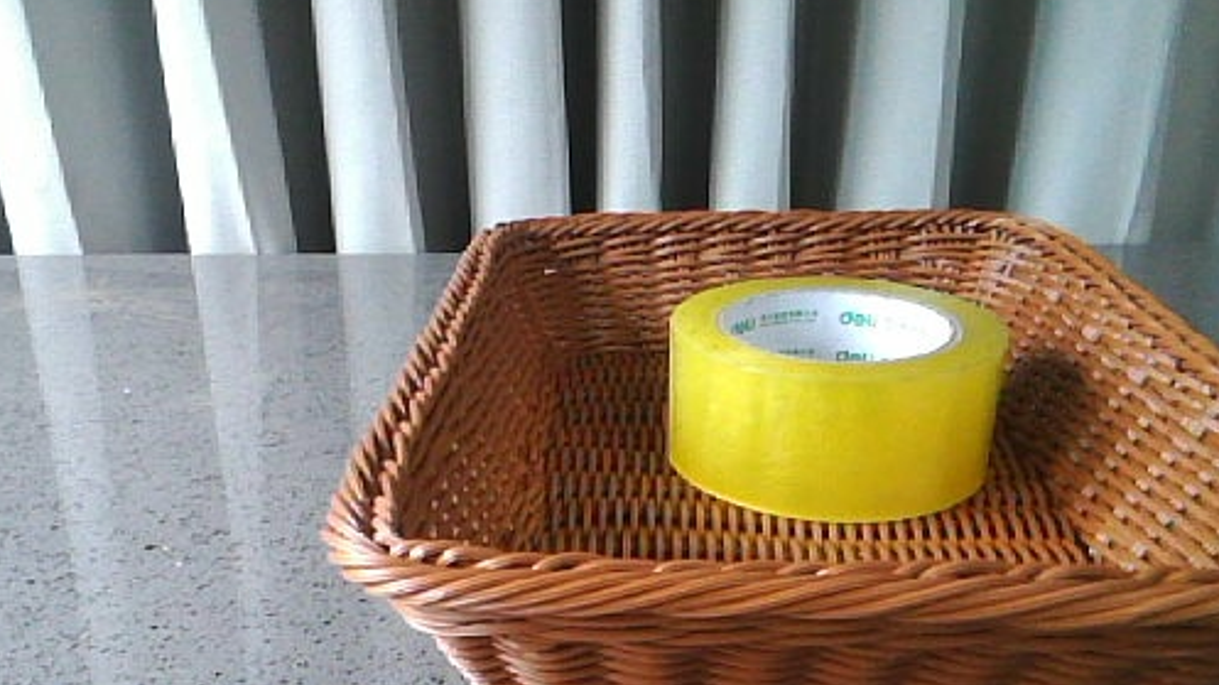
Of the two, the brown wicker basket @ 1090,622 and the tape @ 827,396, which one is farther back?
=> The tape
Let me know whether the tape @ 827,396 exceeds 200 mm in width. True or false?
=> False
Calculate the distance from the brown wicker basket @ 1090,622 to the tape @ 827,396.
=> ~0.150 m
